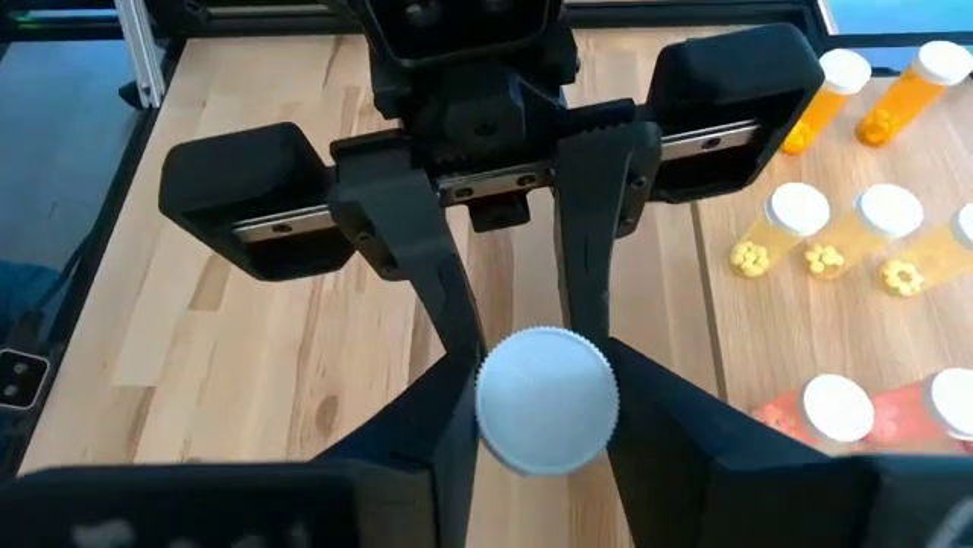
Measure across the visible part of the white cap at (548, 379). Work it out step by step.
Actual size ≈ 2.6 cm
Edges: (548, 326), (548, 475)
Apparent size = 475 − 326 = 149 px
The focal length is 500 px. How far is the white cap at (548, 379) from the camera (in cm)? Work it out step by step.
Depth = focal length × actual size ÷ apparent size = 500 × 2.6 ÷ 149 = 8.7 cm
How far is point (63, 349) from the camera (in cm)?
44.0
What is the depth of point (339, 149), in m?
0.144
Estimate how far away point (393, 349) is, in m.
0.428
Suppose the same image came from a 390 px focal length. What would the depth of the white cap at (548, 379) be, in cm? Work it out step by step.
Depth = focal length × actual size ÷ apparent size = 390 × 2.6 ÷ 149 = 6.8 cm
